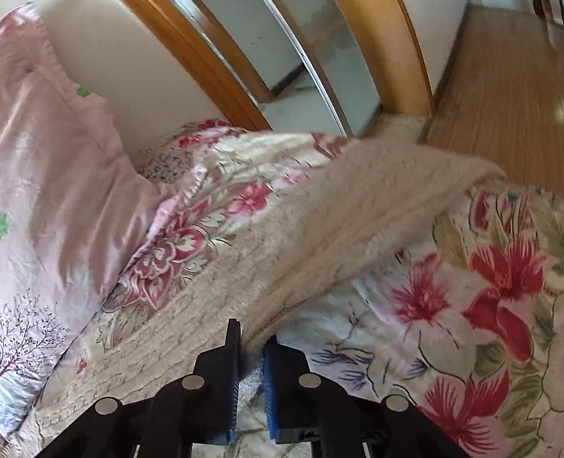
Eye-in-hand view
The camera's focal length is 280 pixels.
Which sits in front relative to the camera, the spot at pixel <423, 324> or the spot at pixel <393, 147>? the spot at pixel <423, 324>
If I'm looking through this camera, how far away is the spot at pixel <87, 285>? approx. 20.3 centimeters
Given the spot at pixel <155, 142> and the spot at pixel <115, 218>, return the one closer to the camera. the spot at pixel <115, 218>
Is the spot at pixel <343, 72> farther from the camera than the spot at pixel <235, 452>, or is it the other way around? the spot at pixel <343, 72>
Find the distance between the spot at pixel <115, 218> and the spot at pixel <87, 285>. approx. 6.7 centimeters
